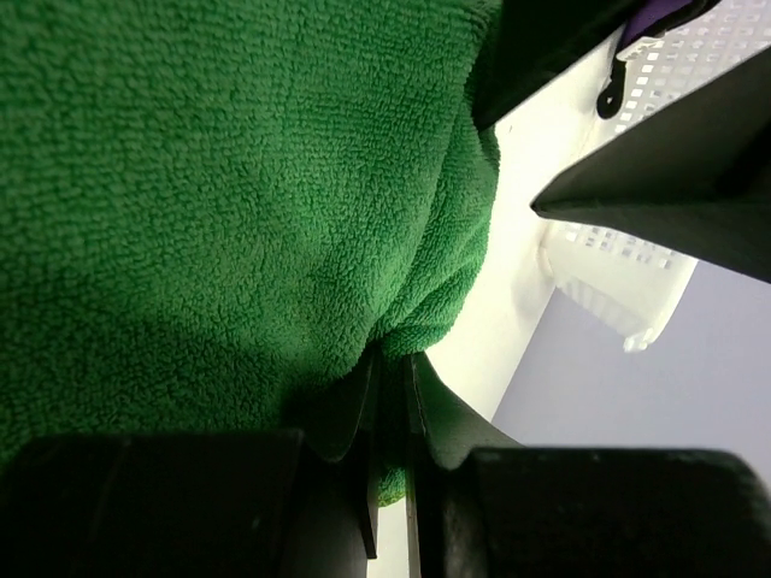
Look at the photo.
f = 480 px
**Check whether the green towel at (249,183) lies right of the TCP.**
no

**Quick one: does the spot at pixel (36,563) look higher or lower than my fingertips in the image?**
lower

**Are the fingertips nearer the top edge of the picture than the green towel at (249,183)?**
no

